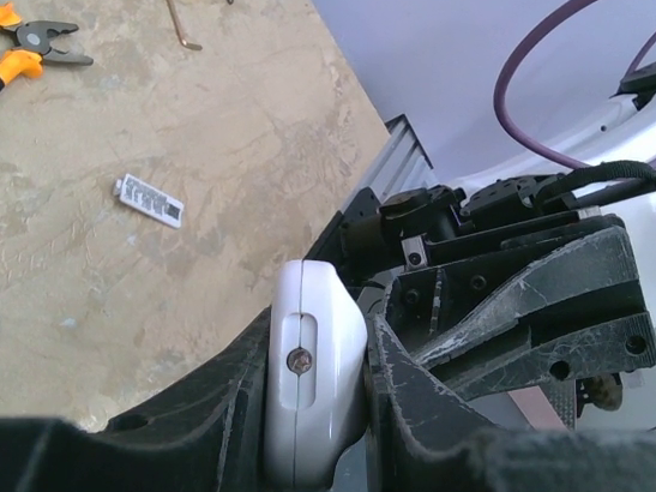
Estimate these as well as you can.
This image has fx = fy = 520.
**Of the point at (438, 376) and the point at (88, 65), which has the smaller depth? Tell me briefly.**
The point at (438, 376), I think.

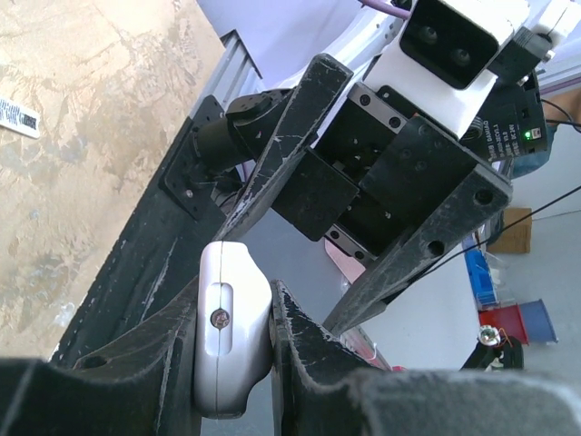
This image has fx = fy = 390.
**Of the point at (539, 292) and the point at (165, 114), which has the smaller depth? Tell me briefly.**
The point at (165, 114), I think.

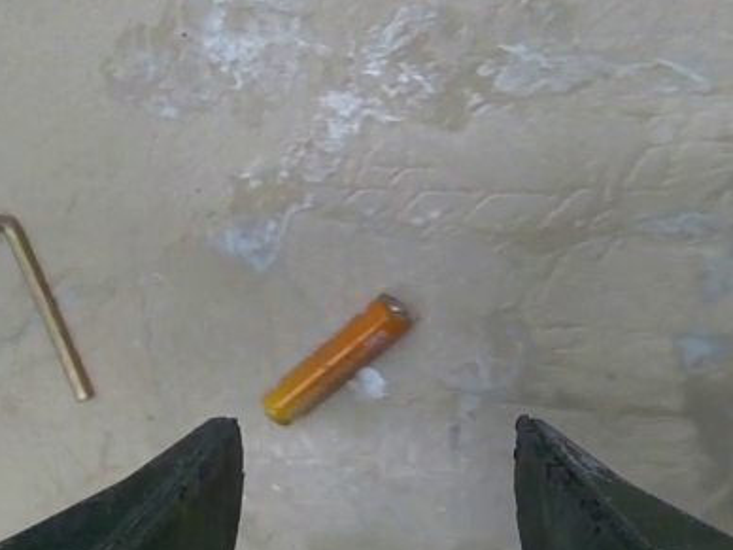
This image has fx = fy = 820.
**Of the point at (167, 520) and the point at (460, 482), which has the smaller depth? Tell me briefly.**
The point at (167, 520), I think.

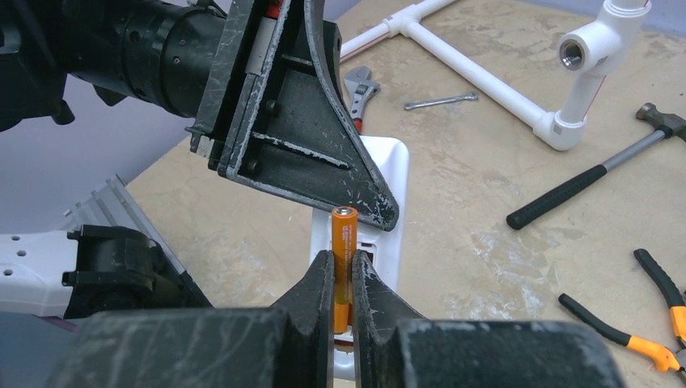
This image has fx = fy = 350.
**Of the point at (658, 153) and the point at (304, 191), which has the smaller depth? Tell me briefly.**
The point at (304, 191), I think.

